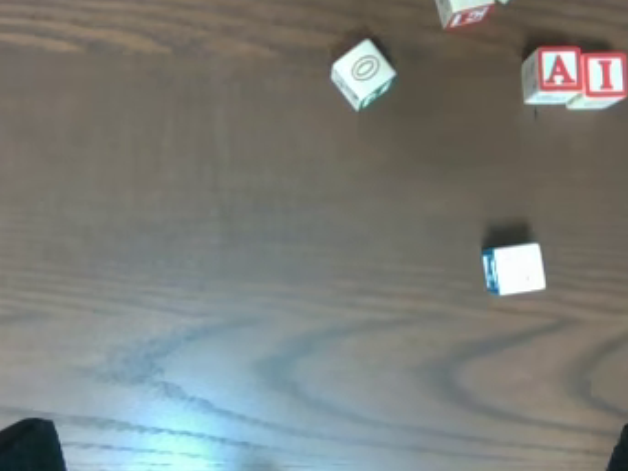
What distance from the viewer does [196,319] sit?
1.330 feet

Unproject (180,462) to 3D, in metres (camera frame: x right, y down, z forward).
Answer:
(-0.090, 0.153, 0.400)

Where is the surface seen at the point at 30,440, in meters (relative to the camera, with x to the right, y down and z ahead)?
(-0.042, 0.030, 0.088)

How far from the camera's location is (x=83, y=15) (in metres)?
0.42

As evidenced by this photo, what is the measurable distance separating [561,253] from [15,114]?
38.9 cm

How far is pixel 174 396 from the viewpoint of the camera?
40.3 cm

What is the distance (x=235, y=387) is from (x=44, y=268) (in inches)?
5.99

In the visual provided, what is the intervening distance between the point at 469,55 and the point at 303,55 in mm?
117

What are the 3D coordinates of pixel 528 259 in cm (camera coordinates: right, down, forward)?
(13.8, 1.5, 37.9)

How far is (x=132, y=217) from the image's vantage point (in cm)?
40.9

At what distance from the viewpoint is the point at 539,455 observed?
1.320 ft

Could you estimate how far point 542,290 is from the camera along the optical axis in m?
0.41

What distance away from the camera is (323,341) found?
15.95 inches

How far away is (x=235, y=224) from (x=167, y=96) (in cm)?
10.0

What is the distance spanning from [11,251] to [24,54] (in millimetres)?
136

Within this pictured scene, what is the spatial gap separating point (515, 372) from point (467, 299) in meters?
0.06

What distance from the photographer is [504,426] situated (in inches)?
15.87

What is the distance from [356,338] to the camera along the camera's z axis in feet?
1.33
